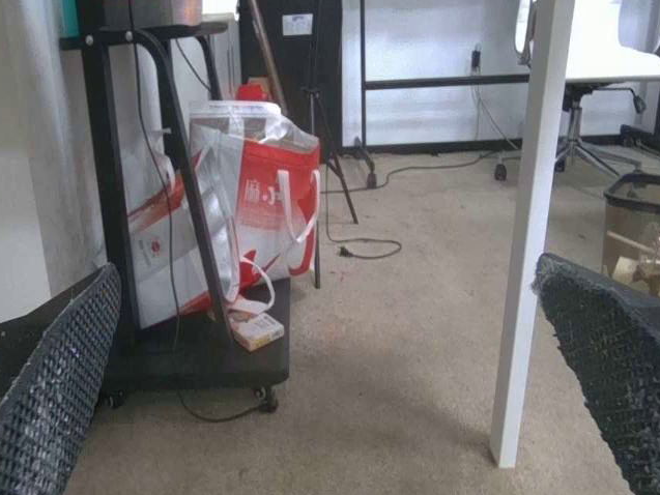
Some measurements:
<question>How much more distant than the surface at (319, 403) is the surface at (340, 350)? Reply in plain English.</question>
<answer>Compared with the surface at (319, 403), the surface at (340, 350) is farther from the lens by 16.7 cm.</answer>
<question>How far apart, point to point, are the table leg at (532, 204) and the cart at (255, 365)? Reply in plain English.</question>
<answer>The table leg at (532, 204) and the cart at (255, 365) are 53.8 cm apart.</answer>
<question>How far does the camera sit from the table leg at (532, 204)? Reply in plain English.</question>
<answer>The distance between the lens and the table leg at (532, 204) is 80.4 cm.</answer>
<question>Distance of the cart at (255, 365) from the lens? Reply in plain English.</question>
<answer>The depth of the cart at (255, 365) is 98.1 cm.</answer>
